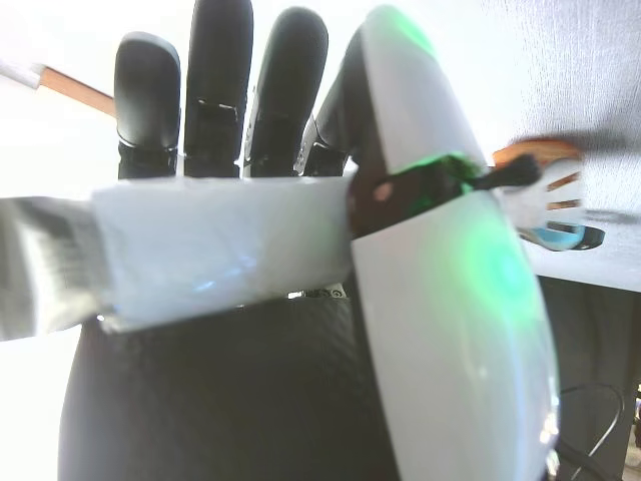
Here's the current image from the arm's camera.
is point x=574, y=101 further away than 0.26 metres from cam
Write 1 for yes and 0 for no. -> 0
